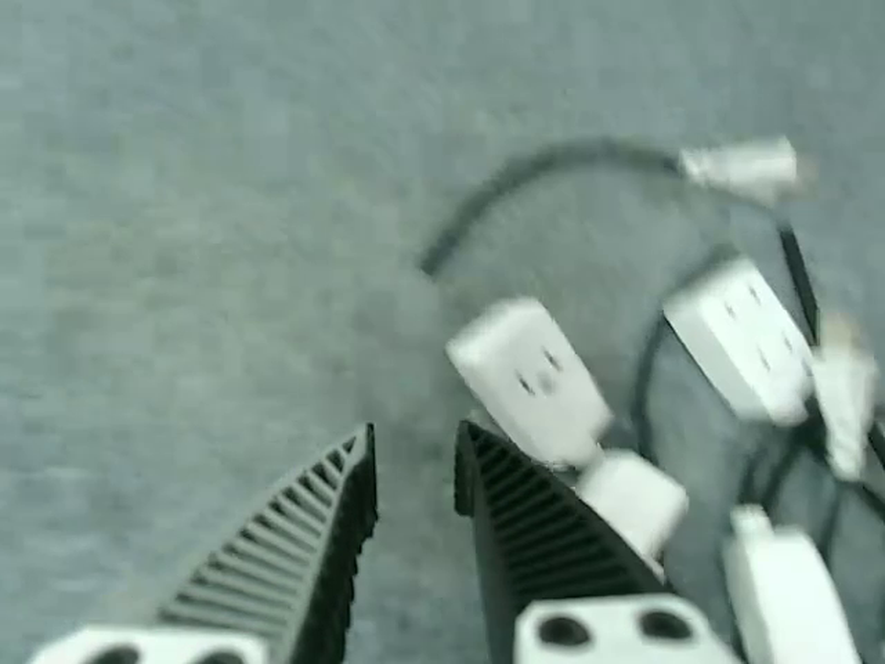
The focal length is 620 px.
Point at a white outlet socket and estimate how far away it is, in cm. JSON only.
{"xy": [512, 356], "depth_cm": 19.2}
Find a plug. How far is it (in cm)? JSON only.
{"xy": [844, 365], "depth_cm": 20.0}
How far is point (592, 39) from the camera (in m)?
0.278
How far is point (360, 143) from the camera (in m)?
0.243
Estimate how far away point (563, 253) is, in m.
0.237
